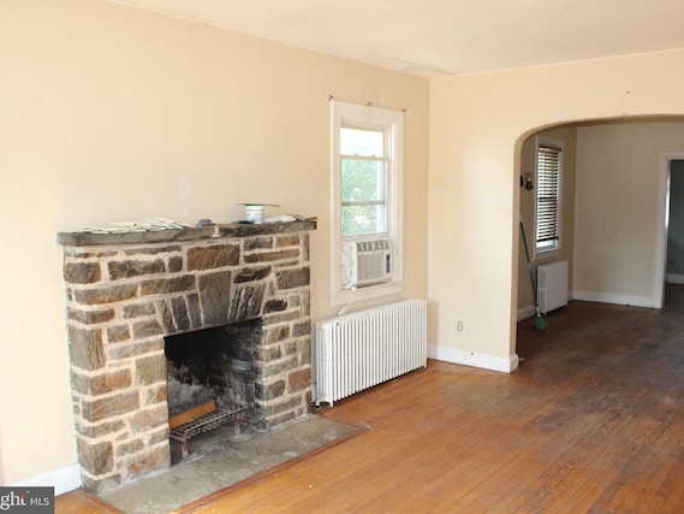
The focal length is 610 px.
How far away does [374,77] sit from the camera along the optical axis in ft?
17.1

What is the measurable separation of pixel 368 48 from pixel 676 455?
3.52 metres

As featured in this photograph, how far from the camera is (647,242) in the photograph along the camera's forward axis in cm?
859

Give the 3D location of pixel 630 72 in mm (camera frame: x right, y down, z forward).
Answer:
(2281, -1454, 4766)

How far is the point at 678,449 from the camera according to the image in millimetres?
3939

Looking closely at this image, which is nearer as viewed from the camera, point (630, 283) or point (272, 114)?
point (272, 114)

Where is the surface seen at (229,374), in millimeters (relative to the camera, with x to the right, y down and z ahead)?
(-817, 853, 4430)

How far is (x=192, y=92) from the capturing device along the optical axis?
12.7ft

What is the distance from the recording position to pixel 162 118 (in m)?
3.72

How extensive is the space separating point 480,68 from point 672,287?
22.6 feet

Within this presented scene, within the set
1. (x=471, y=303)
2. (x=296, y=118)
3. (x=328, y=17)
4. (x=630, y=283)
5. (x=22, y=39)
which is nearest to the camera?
(x=22, y=39)

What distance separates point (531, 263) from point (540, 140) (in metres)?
1.62

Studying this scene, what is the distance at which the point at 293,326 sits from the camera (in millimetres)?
4388

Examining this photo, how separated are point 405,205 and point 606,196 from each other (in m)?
4.63

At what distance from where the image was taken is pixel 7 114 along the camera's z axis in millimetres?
3088

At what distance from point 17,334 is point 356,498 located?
201 centimetres

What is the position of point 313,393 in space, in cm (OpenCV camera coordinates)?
(-23, 107, 479)

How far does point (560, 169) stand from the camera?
8680 mm

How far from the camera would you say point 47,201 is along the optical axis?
10.7 feet

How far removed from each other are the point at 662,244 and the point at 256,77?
6683 mm

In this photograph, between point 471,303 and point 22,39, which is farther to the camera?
point 471,303

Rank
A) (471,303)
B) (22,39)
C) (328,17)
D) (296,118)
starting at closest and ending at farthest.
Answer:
(22,39), (328,17), (296,118), (471,303)

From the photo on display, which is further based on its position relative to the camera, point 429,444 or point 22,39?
point 429,444
